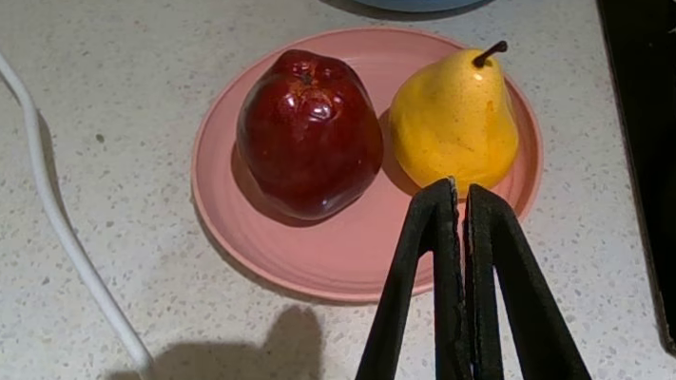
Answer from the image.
Suppose the red apple stays put and the yellow pear gets nudged toward it. Seen from the camera, does the yellow pear slide left or right?
left
For a grab at the centre of this view, which way would the grab be too far relative to the yellow pear, left or right?
left
